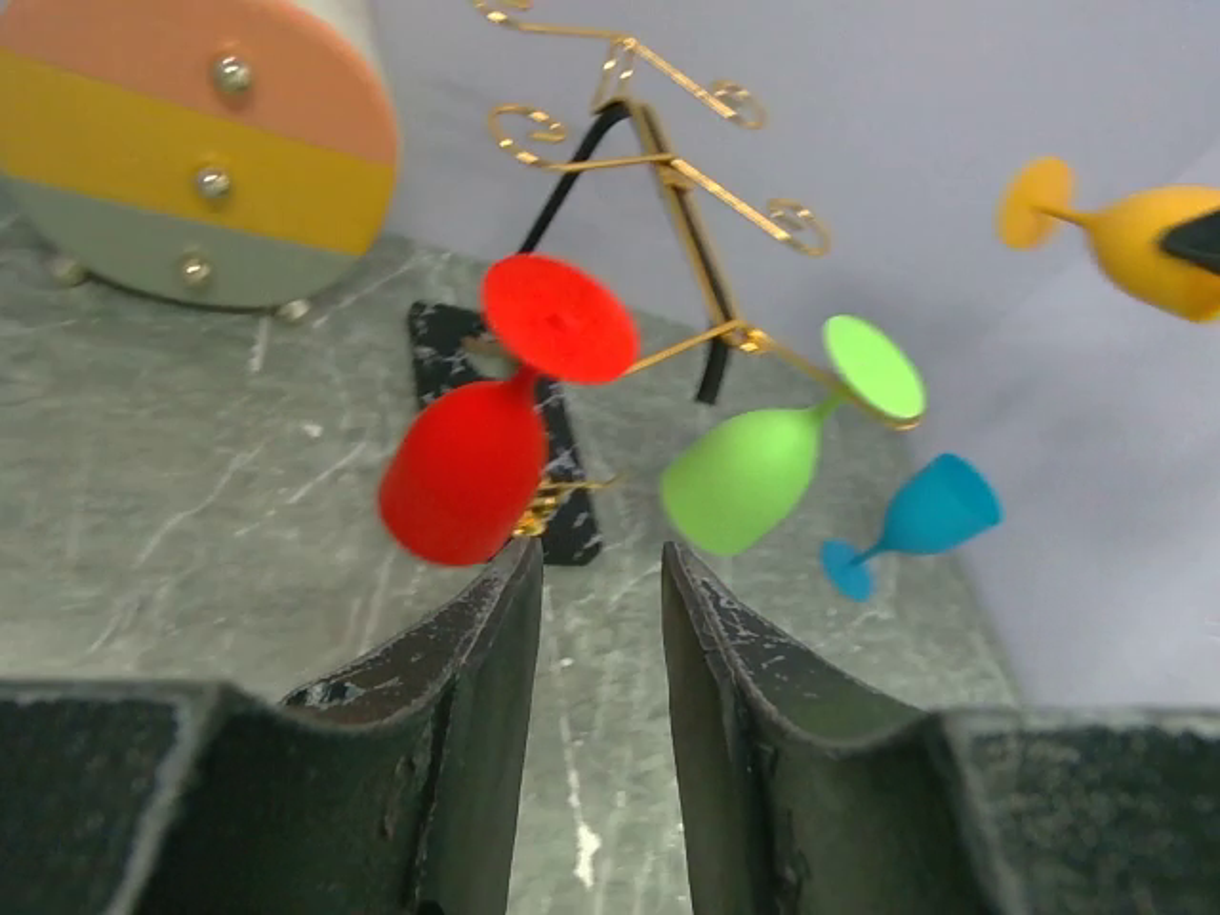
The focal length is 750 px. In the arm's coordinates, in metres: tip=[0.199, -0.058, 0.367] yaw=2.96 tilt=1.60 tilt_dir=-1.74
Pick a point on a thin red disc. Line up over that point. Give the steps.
Thin red disc: at (553, 315)
Going straight down, the gripper lands at: (270, 902)
Offset right in the picture ≈ 0.014 m
Offset up in the picture ≈ 0.180 m
Picture right, in the arm's axes = (cos(yaw), sin(yaw)) = (cos(2.96), sin(2.96)) = (-0.984, 0.181)
Picture up, in the arm's axes = (-sin(yaw), cos(yaw)) = (-0.181, -0.984)
Move = offset right × picture right + offset up × picture up = 0.014 × (-0.984, 0.181) + 0.180 × (-0.181, -0.984) = (-0.046, -0.175) m
Target = tip + move = (0.199, -0.058) + (-0.046, -0.175) = (0.153, -0.233) m
Length of the move = √((-0.046)² + (-0.175)²) = 0.181 m
Lined up to begin with (within 0.02 m)? 0.181 ≥ 0.02, so no
